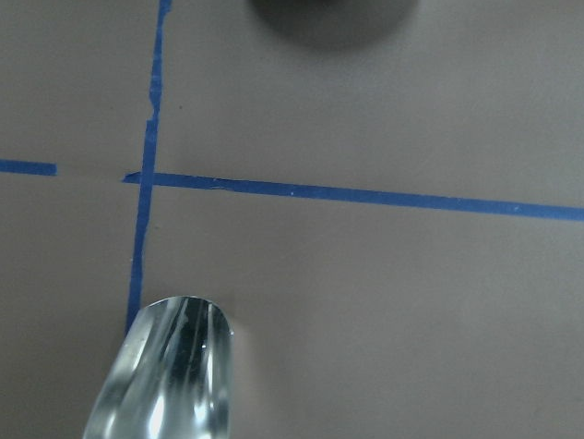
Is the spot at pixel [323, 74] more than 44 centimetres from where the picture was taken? No.
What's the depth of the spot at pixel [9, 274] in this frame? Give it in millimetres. 336 millimetres.
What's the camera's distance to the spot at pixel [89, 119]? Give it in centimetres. 33.7 centimetres.
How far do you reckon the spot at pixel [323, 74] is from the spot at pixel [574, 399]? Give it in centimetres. 31.2 centimetres.
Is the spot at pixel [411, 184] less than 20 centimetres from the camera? No.
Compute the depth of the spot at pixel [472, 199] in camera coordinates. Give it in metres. 0.325 metres.
